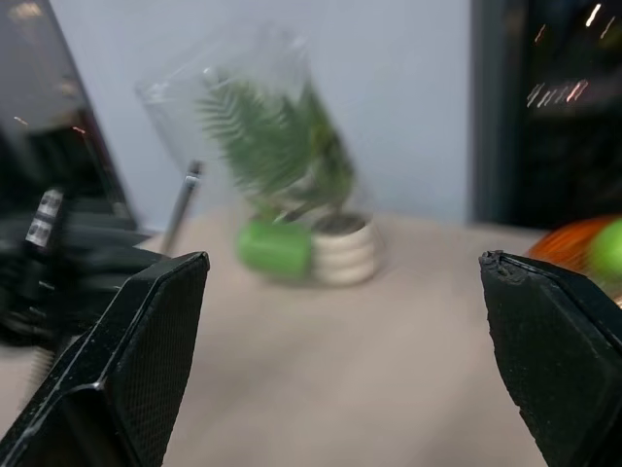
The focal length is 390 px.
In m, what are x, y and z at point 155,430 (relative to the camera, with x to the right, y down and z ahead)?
(-0.027, 0.035, 0.067)

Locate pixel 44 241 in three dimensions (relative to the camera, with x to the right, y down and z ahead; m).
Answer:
(-0.134, 0.004, 0.191)

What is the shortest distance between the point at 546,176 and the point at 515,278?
882mm

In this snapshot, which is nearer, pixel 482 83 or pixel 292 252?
pixel 292 252

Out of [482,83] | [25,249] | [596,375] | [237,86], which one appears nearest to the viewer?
[596,375]

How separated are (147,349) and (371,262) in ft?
1.446

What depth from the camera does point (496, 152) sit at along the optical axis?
0.724 m

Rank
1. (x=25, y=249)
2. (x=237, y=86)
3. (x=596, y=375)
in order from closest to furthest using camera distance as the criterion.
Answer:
(x=596, y=375) → (x=25, y=249) → (x=237, y=86)

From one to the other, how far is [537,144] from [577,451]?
0.870 metres

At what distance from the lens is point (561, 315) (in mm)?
67

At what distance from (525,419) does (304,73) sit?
34.9cm

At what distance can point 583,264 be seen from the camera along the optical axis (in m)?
0.383

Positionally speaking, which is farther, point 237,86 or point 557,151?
point 557,151

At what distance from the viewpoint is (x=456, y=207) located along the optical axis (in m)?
0.781

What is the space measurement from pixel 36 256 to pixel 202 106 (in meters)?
0.271

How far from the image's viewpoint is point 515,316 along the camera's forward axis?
82 millimetres

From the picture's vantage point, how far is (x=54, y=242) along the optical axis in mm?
194

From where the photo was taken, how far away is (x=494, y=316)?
9.2 cm

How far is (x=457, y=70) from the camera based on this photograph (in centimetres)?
67.9

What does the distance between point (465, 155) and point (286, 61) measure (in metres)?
0.504

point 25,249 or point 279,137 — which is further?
point 279,137

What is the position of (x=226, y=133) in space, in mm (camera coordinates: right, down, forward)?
(-92, -113, 431)

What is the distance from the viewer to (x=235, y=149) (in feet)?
1.440
